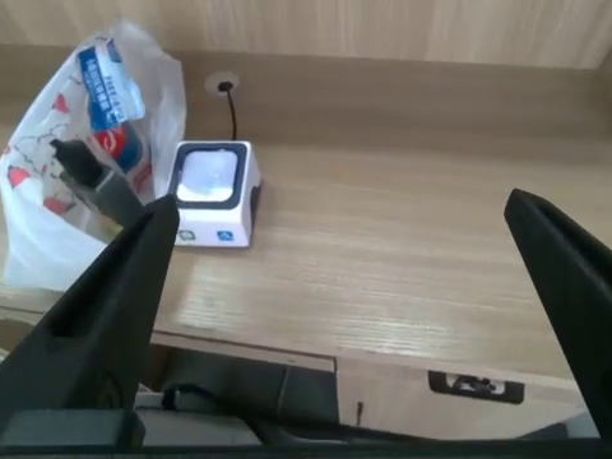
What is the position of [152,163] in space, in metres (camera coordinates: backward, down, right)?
(-0.467, -0.075, -0.173)

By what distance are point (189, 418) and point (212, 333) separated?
0.615 m

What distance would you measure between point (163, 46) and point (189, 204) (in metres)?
0.347

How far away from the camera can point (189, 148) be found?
43.9 cm

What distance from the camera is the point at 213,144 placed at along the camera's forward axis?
0.436 meters

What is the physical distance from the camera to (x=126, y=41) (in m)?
0.490

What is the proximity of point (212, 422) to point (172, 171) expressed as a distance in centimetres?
65.8

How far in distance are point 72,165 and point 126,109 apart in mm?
72

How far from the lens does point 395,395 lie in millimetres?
544

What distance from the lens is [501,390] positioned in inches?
16.79

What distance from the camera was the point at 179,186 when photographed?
0.418 m

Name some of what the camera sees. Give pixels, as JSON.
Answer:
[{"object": "scanner", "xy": [214, 191]}]

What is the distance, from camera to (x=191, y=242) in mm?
429

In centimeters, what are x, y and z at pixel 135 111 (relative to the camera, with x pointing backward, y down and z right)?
(-39.2, -11.2, -16.1)

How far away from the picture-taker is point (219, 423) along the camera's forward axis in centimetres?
88.0
